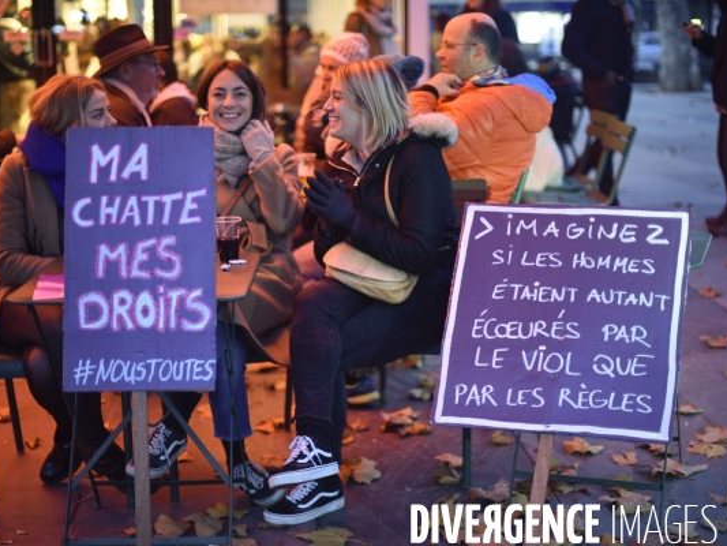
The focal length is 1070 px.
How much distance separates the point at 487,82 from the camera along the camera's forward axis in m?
5.16

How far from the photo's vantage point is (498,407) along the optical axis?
346 centimetres

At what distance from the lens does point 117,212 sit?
11.1 feet

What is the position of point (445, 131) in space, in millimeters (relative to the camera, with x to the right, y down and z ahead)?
(317, -547, 4143)

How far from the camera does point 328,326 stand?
403cm

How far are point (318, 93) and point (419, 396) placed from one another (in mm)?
2097

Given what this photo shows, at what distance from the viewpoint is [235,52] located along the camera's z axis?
974 cm

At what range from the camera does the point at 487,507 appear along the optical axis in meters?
4.00

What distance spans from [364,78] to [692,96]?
20.4 meters

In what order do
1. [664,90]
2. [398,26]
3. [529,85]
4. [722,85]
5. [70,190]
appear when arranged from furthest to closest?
[664,90], [398,26], [722,85], [529,85], [70,190]

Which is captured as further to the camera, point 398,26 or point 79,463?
point 398,26

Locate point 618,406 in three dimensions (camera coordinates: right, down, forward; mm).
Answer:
(816, 425, 3428)

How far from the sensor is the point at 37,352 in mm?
4062

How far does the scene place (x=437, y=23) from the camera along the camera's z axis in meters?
11.0

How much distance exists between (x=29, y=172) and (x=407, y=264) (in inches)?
60.4

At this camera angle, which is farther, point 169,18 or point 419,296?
point 169,18

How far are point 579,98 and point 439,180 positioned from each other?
39.2ft

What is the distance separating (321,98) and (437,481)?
2700 mm

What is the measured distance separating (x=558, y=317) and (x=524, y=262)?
0.22 m

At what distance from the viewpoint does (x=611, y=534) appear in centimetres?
383

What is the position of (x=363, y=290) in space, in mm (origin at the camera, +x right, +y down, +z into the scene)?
(0, 66, 4137)

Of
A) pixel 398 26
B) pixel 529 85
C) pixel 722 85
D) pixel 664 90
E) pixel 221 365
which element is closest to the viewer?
pixel 221 365

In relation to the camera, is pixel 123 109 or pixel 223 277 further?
pixel 123 109
